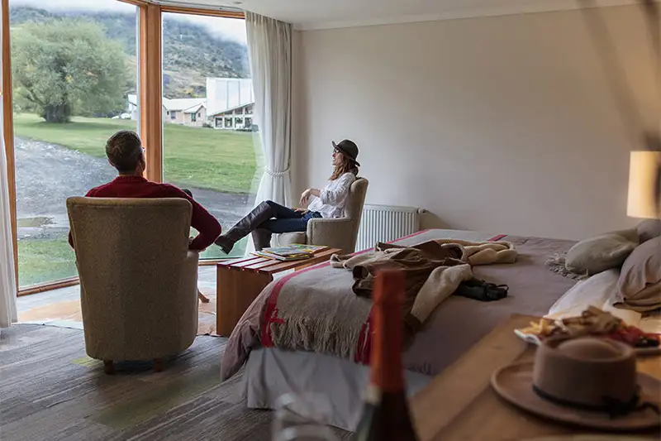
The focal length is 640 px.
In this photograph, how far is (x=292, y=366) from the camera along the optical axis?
2.58 metres

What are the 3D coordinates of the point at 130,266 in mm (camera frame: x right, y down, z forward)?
(-937, 213, 2982)

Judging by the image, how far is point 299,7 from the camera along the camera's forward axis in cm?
519

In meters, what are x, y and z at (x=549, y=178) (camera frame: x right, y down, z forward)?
(1.72, -0.33, 4.99)

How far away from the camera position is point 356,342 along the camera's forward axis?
7.58 feet

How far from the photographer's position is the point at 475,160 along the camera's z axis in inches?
207

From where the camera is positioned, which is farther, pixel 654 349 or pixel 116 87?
pixel 116 87

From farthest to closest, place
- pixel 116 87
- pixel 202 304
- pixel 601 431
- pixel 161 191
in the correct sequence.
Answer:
pixel 116 87
pixel 202 304
pixel 161 191
pixel 601 431

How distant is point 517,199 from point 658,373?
4.35 m

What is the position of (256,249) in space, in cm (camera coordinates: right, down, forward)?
(-58, 23, 495)

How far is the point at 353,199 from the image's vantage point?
4.84 meters

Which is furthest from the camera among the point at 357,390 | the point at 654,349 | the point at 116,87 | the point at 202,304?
the point at 116,87

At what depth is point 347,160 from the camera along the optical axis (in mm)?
5047

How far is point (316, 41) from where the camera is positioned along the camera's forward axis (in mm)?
5941

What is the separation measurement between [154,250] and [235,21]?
343cm

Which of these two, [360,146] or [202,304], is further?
[360,146]

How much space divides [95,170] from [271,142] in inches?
62.0

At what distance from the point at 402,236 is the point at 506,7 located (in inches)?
79.3

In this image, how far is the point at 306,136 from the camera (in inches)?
241

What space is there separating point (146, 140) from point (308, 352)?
3562 millimetres

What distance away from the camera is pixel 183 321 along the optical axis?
3.17 m

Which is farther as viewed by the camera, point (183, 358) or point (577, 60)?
point (577, 60)

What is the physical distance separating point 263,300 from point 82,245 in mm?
1008
